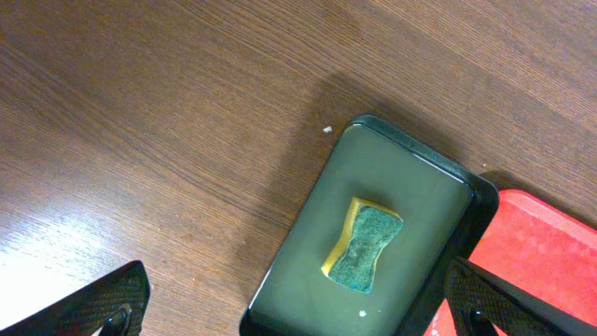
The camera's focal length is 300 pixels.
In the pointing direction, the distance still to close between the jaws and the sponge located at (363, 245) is 18.6 centimeters.
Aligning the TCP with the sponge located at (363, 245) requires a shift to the right.
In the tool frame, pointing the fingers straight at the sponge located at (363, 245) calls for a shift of 6.9 centimeters to the right and 14.5 centimeters down.
